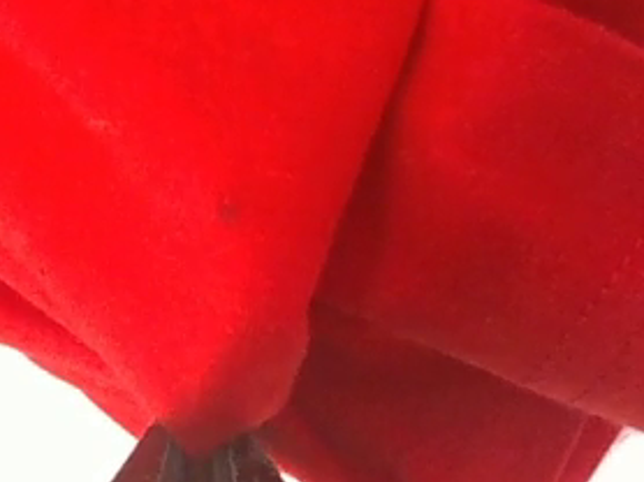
* **greater camera distance (the point at (x=411, y=374), the point at (x=596, y=267)):** the point at (x=411, y=374)
* **Distance (the point at (x=635, y=105), the point at (x=596, y=267)):** 2.0 cm
* **range to the point at (x=179, y=221):** 12.5 cm
* **the point at (x=286, y=149) distance to camera:** 12.1 cm
* **the point at (x=265, y=103) depth from viewpoint:** 12.0 cm
* **the point at (x=188, y=311) camera distance:** 12.6 cm
* **the point at (x=635, y=105) distance from lens:** 11.3 cm
* **Euclidean distance the point at (x=265, y=103) to the point at (x=411, y=374):** 4.7 cm
